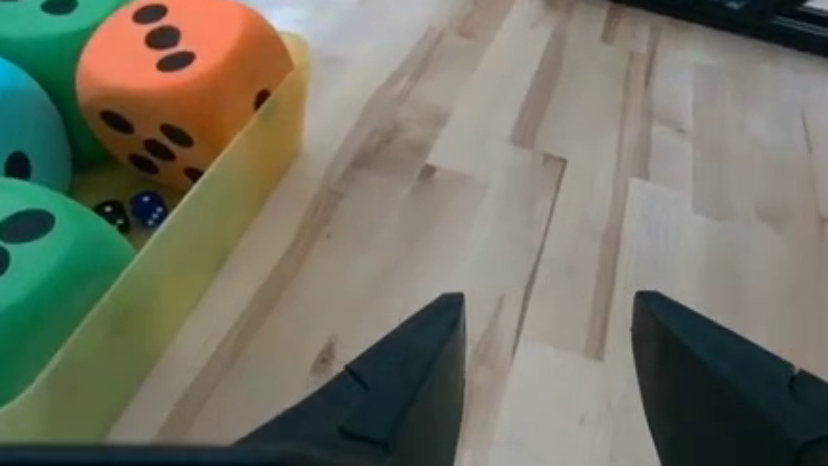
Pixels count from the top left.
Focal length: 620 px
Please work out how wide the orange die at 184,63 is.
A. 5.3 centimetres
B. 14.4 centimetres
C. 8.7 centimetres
C
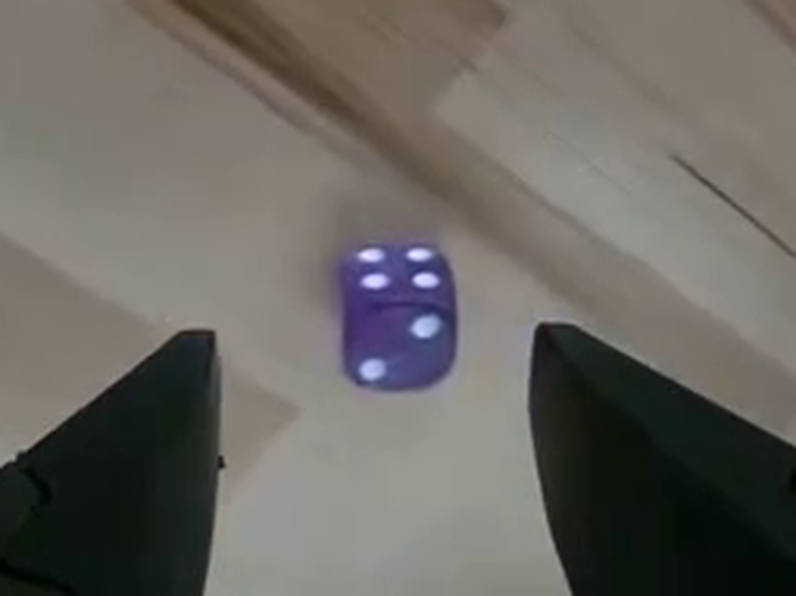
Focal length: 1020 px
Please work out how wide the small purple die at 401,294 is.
1.3 centimetres
